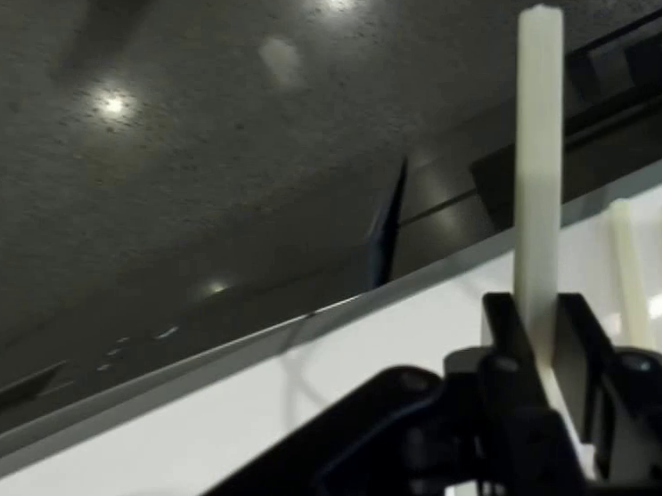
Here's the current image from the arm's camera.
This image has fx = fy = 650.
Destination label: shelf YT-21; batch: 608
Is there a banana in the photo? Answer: No, there is no banana in view.
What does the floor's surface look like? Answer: It is speckled, with shiny spots of reflected light.
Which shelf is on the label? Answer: The label says shelf YT-21.
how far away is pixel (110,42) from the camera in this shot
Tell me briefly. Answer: The scene depth at pixel (110,42) is 1166 mm.
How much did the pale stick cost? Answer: Can't tell from a photo.
